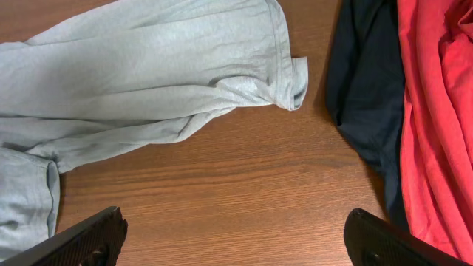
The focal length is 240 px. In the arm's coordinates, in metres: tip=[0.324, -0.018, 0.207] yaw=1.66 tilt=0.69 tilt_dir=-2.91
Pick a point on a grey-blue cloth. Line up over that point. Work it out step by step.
Grey-blue cloth: at (117, 81)
Going straight down, the gripper lands at: (254, 203)
Gap right in the picture ≈ -0.212 m
Gap up in the picture ≈ 0.181 m
Picture right, in the arm's axes = (cos(yaw), sin(yaw)) = (cos(1.66), sin(1.66)) = (-0.089, 0.996)
Picture up, in the arm's axes = (-sin(yaw), cos(yaw)) = (-0.996, -0.089)
Move = gap right × picture right + gap up × picture up = -0.212 × (-0.089, 0.996) + 0.181 × (-0.996, -0.089) = (-0.161, -0.227) m
New position = tip + move = (0.324, -0.018) + (-0.161, -0.227) = (0.163, -0.245) m
Distance to move = √((-0.161)² + (-0.227)²) = 0.278 m
Lined up to begin with (within 0.02 m)? 0.278 ≥ 0.02, so no
